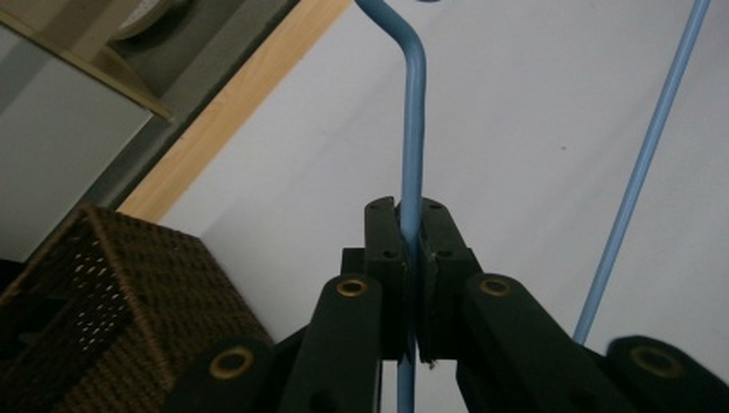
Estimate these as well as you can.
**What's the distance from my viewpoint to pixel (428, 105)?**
Maybe 13.5 inches.

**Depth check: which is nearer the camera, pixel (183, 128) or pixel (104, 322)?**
Closer: pixel (104, 322)

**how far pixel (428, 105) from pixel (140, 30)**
About 64.9 inches, straight-line.

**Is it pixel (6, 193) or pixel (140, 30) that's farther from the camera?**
I'd go with pixel (140, 30).

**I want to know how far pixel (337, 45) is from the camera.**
The camera is 15.9 inches from pixel (337, 45).

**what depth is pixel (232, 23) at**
The depth is 56.6 inches.

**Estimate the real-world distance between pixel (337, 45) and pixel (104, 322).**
Best guess: 14.8 inches.

